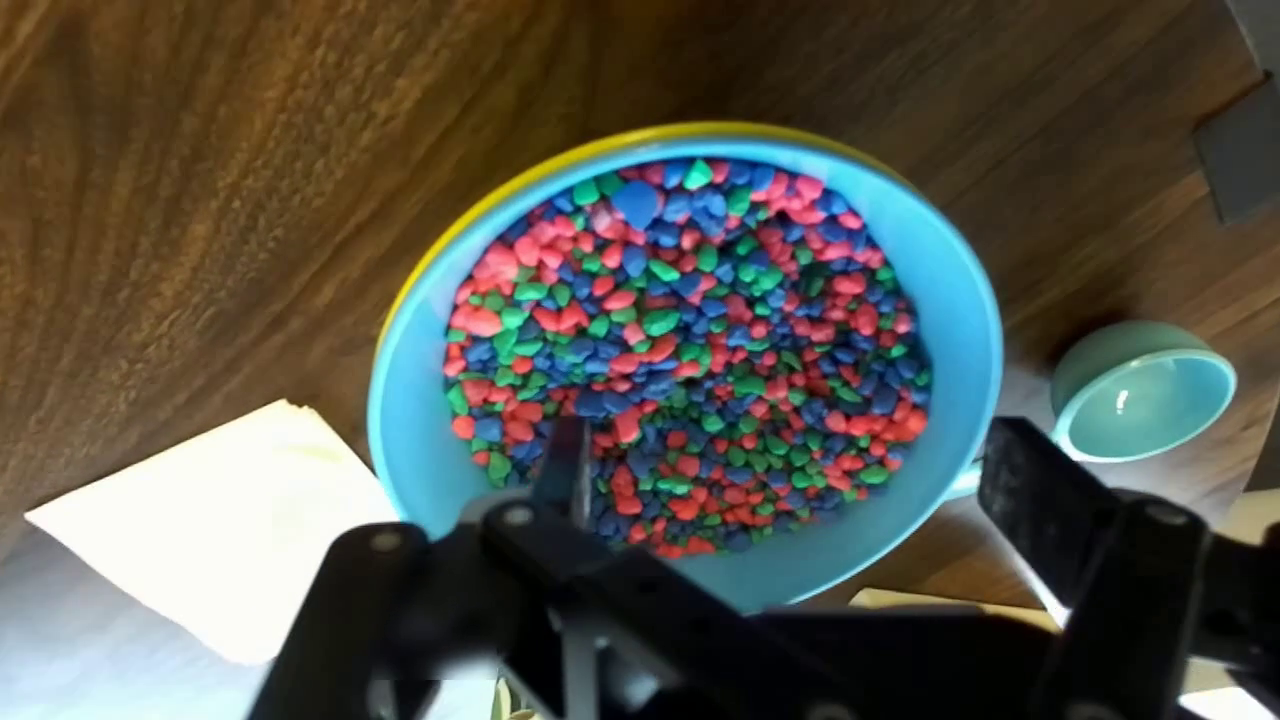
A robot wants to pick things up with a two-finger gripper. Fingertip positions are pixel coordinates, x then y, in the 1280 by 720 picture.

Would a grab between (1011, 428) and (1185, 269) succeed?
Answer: Yes

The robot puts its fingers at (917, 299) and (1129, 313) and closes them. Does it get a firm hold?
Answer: No

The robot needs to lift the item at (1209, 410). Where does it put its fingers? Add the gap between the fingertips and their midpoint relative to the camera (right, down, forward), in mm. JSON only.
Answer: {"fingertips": [[1032, 428], [1201, 302]], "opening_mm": 78, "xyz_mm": [191, 2, 300]}

